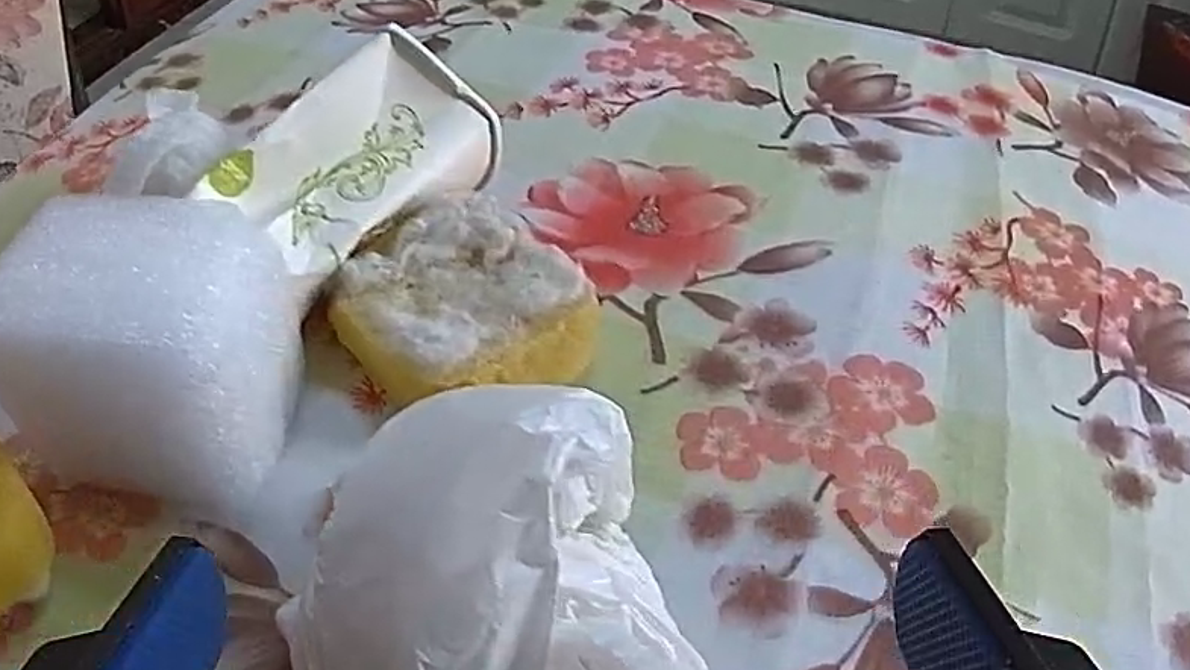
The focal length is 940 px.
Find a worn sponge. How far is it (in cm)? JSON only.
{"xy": [467, 319], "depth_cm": 23.4}
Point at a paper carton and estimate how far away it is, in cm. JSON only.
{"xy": [361, 175], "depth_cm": 25.7}
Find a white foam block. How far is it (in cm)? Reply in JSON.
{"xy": [149, 349], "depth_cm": 18.1}
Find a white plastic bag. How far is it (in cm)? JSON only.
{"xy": [558, 637], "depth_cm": 13.9}
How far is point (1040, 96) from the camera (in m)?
0.378
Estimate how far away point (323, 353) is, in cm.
26.2
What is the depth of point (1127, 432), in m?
0.236
